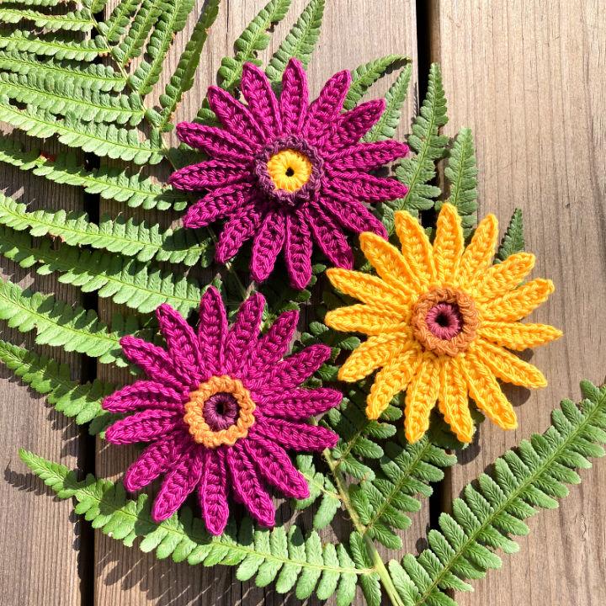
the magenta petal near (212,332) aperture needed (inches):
0.5
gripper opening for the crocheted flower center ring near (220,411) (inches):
1.3
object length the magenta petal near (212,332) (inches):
1.5
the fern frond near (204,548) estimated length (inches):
6.1
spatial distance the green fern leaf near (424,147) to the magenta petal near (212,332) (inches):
5.0
